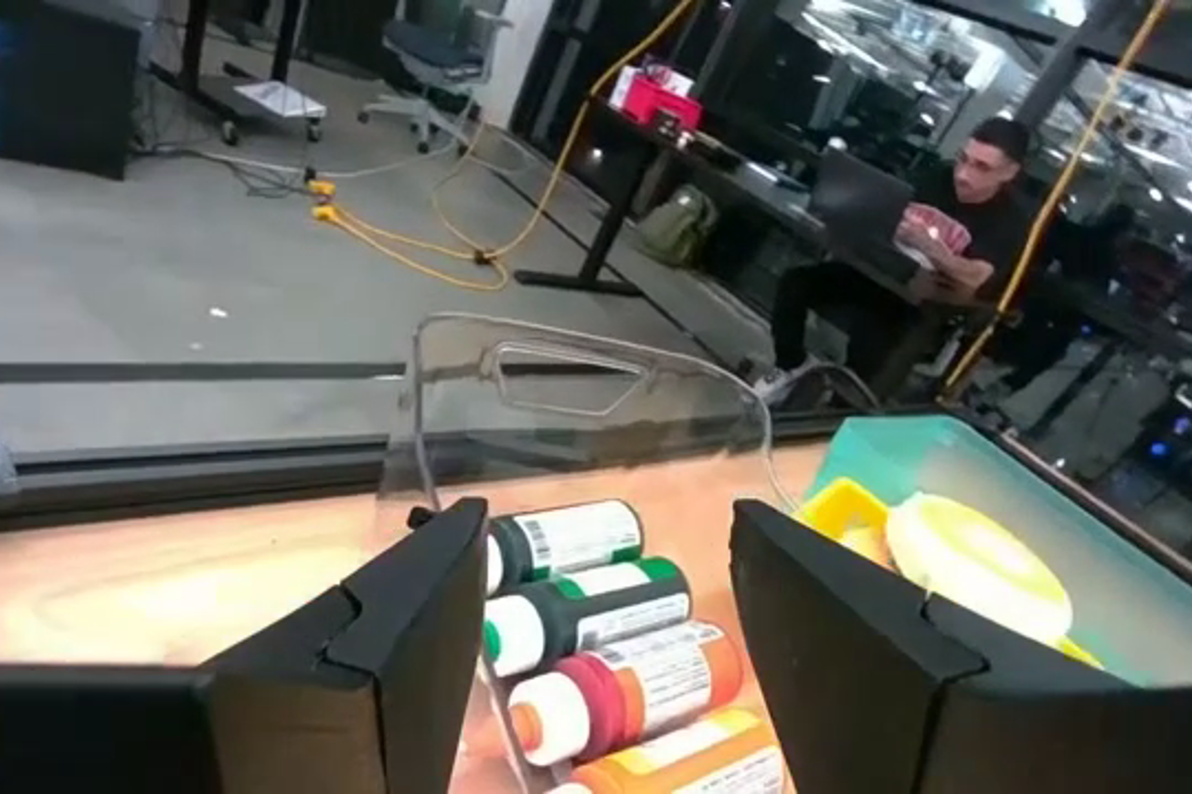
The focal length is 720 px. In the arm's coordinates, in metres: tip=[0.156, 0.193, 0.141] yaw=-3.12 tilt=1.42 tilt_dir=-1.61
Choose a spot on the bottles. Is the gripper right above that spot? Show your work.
Bottles: at (592, 607)
Going straight down, the gripper lands: below the image
Gap right in the image ≈ 0.062 m
Gap up in the image ≈ 0.118 m
Image right, in the arm's axes = (cos(yaw), sin(yaw)) = (cos(-3.12), sin(-3.12)) = (-1.000, -0.022)
Image up, in the arm's axes = (-sin(yaw), cos(yaw)) = (0.022, -1.000)
Move = gap right * image right + gap up * image up = 0.062 * (-1.000, -0.022) + 0.118 * (0.022, -1.000) = (-0.059, -0.119) m
Target = tip + move = (0.156, 0.193) + (-0.059, -0.119) = (0.097, 0.074) m
Length of the move = sqrt((-0.059)^2 + (-0.119)^2) = 0.133 m
Lined up (within 0.02 m)? 0.133 >= 0.02, so no
